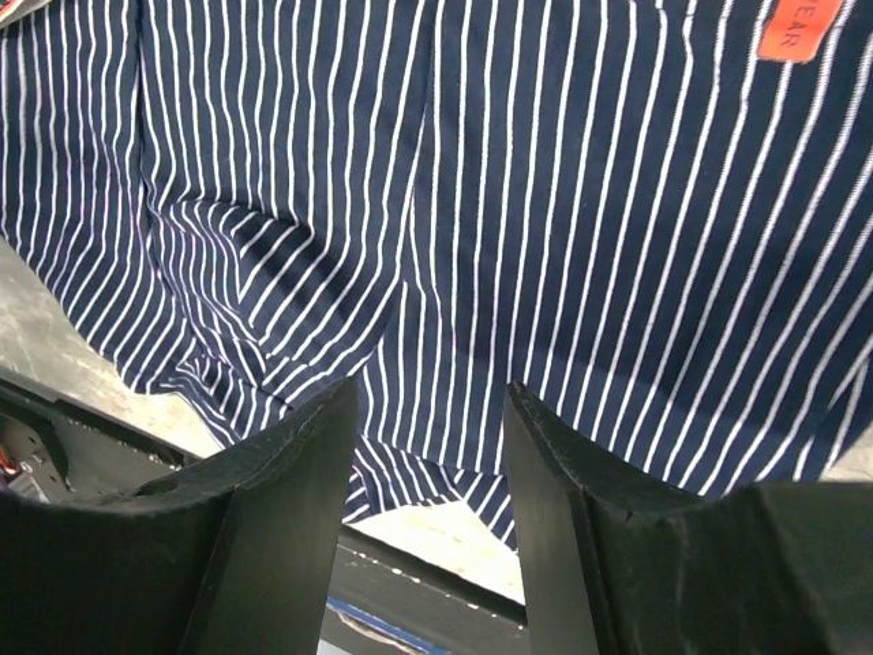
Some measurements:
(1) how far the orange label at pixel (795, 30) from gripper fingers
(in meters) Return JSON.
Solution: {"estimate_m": 0.116}
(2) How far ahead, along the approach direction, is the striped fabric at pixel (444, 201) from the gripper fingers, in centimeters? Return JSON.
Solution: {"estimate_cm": 3.7}
